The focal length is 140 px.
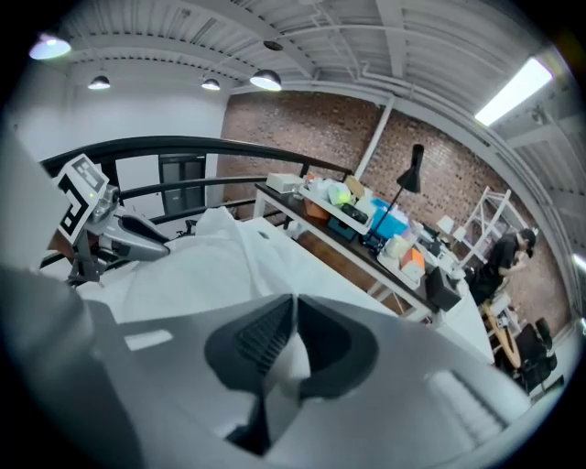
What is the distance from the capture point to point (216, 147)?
0.578 m

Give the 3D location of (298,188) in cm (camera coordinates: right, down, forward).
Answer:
(2.3, -26.3, 88.7)

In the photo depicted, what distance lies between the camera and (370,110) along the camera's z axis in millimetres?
1872

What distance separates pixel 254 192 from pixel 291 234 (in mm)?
3020

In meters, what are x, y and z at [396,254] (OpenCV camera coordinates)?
(0.483, 0.125, 0.565)

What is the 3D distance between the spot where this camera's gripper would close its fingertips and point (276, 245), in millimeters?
323

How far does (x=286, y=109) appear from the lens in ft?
9.256

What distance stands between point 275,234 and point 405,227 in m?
0.752

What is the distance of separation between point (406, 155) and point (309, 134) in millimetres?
2022

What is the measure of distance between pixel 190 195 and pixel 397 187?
22.210ft

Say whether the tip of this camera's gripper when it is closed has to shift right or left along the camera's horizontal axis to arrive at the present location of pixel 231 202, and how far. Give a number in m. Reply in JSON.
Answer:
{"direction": "left", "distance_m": 0.425}

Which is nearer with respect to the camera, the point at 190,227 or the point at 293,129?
the point at 293,129

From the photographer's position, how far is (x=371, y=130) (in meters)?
2.000

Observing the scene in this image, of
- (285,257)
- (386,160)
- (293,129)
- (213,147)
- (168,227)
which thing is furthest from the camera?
(168,227)

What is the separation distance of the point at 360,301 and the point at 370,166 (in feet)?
8.496

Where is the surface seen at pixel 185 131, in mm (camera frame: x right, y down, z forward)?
(-3855, -3418, 3500)

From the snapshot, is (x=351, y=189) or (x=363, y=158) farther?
(x=363, y=158)

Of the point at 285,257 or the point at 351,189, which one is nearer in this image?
the point at 285,257

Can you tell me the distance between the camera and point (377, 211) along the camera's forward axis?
75.9 centimetres

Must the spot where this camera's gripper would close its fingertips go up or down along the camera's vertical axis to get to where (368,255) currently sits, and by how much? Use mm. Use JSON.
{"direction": "down", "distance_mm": 66}

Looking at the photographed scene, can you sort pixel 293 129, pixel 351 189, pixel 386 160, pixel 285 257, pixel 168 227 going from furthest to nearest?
1. pixel 168 227
2. pixel 293 129
3. pixel 386 160
4. pixel 351 189
5. pixel 285 257

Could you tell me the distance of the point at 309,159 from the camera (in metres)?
1.241

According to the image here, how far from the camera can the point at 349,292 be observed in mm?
355

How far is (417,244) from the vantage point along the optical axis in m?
0.721

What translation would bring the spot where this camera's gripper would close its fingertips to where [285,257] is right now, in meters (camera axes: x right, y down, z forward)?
(-0.020, 0.034, 0.289)

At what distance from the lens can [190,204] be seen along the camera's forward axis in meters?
5.045

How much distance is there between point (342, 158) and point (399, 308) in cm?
262.0
